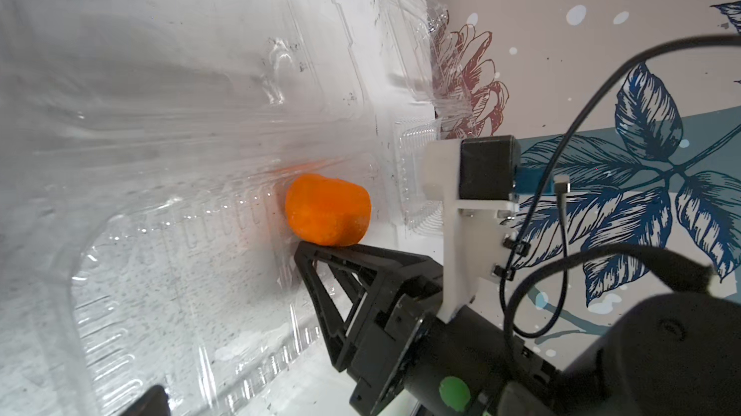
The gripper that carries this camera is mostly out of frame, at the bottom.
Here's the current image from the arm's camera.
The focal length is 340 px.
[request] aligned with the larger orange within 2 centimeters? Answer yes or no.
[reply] Yes.
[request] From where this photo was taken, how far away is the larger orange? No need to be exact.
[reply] 22 centimeters.
